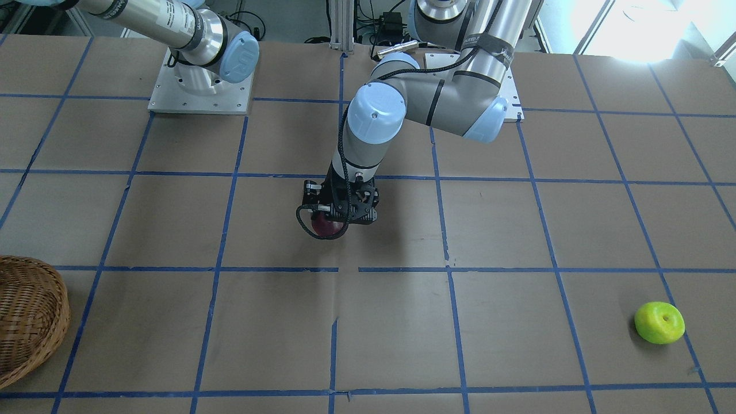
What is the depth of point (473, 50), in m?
0.60
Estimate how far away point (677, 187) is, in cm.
100.2
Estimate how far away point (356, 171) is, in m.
0.63
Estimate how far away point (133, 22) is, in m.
0.68
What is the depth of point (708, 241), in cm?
93.2
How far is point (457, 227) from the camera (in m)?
0.92
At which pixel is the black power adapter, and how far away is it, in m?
(388, 26), 2.231 m
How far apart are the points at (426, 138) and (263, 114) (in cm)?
43.3
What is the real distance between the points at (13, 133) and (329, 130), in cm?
77.8
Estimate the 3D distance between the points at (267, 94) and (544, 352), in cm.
91.7
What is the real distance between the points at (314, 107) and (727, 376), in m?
1.08
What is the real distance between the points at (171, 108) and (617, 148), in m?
1.17
